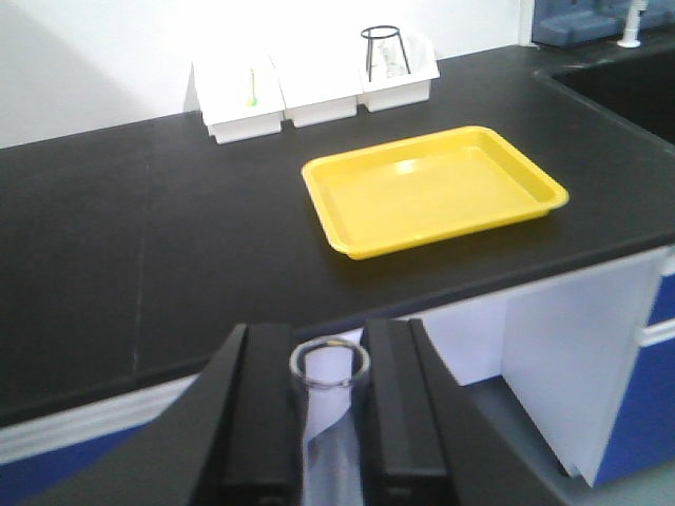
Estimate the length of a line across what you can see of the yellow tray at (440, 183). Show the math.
Actual span: about 32.7 cm
Endpoints: (318, 213), (531, 162)
Apparent span = sqrt((531 - 318)^2 + (213 - 162)^2) = 219 px
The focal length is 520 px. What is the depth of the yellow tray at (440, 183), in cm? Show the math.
Distance from the camera = focal length * actual span / apparent span = 520 * 32.7 / 219 = 77.6 cm
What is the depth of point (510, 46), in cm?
127.2
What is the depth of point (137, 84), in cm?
111.9
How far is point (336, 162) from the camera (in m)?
0.850
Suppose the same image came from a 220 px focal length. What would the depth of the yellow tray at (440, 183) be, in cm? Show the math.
Distance from the camera = focal length * actual span / apparent span = 220 * 32.7 / 219 = 32.8 cm
